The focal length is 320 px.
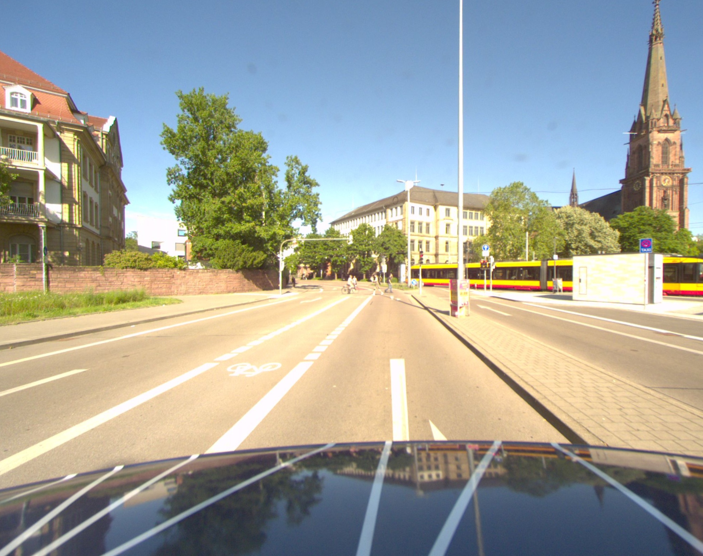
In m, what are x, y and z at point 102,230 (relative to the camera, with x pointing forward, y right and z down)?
(43.49, -29.82, -5.80)

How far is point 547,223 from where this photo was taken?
57.0m

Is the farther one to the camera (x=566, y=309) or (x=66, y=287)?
(x=66, y=287)

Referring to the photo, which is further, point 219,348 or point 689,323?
point 689,323

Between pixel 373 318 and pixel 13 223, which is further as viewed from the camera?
pixel 13 223

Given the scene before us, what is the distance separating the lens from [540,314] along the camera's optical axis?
42.5 feet

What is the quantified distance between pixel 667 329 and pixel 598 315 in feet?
10.9

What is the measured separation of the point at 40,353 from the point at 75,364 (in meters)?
2.28

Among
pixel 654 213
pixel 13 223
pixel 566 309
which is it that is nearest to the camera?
pixel 566 309

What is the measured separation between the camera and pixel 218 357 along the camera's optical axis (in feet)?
24.6

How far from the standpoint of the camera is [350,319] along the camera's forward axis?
13088 millimetres

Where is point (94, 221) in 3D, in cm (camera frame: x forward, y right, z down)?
(3995, -2828, -626)

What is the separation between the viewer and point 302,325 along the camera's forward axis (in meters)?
11.9

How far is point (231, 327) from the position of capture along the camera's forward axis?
480 inches

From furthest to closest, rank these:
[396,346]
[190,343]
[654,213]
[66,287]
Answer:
1. [654,213]
2. [66,287]
3. [190,343]
4. [396,346]

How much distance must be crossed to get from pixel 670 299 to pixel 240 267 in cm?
3428

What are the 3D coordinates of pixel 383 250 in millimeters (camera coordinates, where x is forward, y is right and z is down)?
(66927, 7262, -5664)

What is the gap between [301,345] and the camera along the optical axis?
8.36 metres

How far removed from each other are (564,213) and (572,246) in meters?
9.17

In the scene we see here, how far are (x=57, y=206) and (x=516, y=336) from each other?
40.2m

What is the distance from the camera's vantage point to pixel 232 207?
33.6 metres

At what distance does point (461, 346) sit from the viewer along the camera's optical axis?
6975 mm

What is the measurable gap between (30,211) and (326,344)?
34313mm
